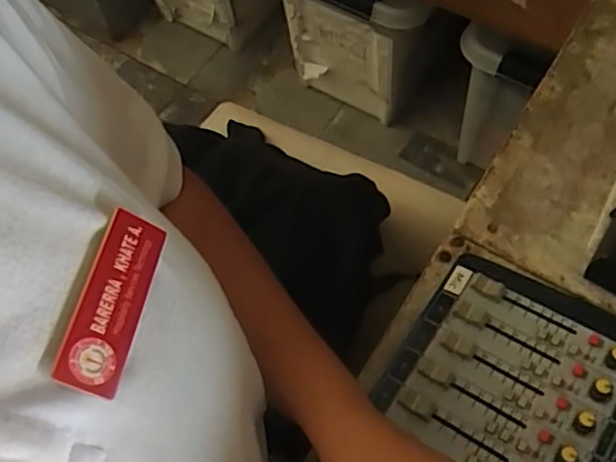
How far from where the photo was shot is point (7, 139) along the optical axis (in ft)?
0.70

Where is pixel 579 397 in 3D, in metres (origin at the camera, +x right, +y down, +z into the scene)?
(0.174, 0.106, 0.399)

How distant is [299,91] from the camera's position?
168.5 centimetres

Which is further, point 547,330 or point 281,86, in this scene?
point 281,86

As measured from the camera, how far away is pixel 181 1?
1690mm

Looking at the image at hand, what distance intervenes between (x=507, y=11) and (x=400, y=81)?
0.57 metres

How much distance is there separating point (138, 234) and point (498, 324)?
28.8 centimetres

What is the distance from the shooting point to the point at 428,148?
1.58 metres

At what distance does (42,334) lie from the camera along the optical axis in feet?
0.65

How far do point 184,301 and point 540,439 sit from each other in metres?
0.27

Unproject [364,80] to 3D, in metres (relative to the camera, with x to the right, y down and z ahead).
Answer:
(0.137, -0.367, 1.518)

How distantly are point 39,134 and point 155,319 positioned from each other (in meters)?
0.08

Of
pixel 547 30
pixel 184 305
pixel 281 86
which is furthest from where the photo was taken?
pixel 281 86

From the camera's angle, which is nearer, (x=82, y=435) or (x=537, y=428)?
(x=82, y=435)

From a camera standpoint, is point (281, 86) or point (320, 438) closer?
point (320, 438)

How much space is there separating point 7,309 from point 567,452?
12.67 inches

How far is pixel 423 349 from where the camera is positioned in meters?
0.43

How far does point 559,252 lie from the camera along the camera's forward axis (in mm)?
508

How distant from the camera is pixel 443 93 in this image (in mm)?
1460

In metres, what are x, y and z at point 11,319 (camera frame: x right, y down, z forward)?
(-0.092, 0.027, 0.193)

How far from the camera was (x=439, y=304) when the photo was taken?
1.468 feet

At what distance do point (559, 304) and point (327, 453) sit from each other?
222mm

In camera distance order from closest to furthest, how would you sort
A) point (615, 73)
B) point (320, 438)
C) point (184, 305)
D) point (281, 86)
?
point (184, 305)
point (320, 438)
point (615, 73)
point (281, 86)
